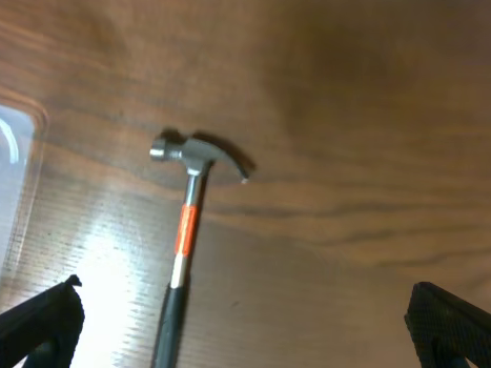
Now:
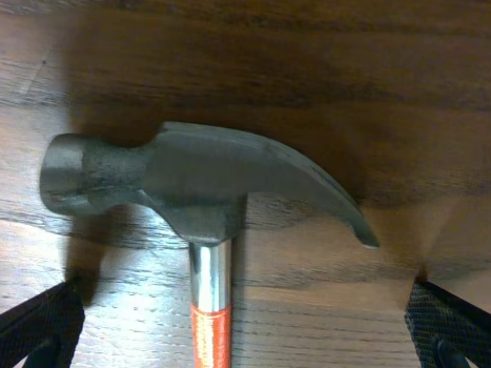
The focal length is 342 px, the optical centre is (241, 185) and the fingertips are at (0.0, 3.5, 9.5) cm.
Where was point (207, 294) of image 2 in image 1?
[190, 197]
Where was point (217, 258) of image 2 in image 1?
[196, 182]
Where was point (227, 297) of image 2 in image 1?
[197, 203]
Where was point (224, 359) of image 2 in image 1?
[191, 233]
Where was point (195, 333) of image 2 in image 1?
[181, 217]
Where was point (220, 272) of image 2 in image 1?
[196, 189]
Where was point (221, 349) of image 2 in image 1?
[190, 227]
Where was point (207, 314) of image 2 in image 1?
[188, 207]
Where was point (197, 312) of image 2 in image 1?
[184, 206]
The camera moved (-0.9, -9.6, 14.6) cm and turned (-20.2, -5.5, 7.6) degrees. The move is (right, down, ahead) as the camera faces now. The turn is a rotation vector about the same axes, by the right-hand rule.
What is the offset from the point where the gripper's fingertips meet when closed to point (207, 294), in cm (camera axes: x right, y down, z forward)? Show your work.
Same point in image 1: (190, 197)
Lens distortion: small
With the camera's turn undone = (190, 197) rotated by (20.2, 5.5, -7.6) degrees = (216, 78)
Parallax in y = 78 - 294 = -216 px
Pixels from centre = 78 - 185 = -107 px
Depth = (focal length × move down - pixels from centre × move ahead) / parallax = (342 × (-9.6) - (-107) × 14.6) / (-216) = (-3283.2 - (-1562.2)) / (-216) = -1721 / (-216) = 8.0 cm
Right of the camera = (x - centre x) × depth / focal length = (207 - 241) × 8.0 / 342 = -0.8 cm
Down from the camera = (y - centre y) × depth / focal length = (294 - 185) × 8.0 / 342 = 2.5 cm
Offset = (right, down, depth) - fingertips = (-0.8, 2.5, 8.0) - (0.0, 3.5, 9.5) = (-0.8, -1.0, -1.5) cm
Between the fingers? maybe
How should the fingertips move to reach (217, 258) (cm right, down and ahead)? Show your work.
Same point in image 1: (196, 182)
Lens distortion: small
With the camera's turn undone = (196, 182) rotated by (20.2, 5.5, -7.6) degrees = (219, 61)
Parallax in y = 61 - 258 = -197 px
Pixels from centre = 61 - 185 = -124 px
Depth = (focal length × move down - pixels from centre × move ahead) / parallax = (342 × (-9.6) - (-124) × 14.6) / (-197) = (-3283.2 - (-1810.4)) / (-197) = -1472.8 / (-197) = 7.5 cm
Right of the camera = (x - centre x) × depth / focal length = (217 - 241) × 7.5 / 342 = -0.5 cm
Down from the camera = (y - centre y) × depth / focal length = (258 - 185) × 7.5 / 342 = 1.6 cm
Offset = (right, down, depth) - fingertips = (-0.5, 1.6, 7.5) - (0.0, 3.5, 9.5) = (-0.5, -1.9, -2.0) cm
Between the fingers? no
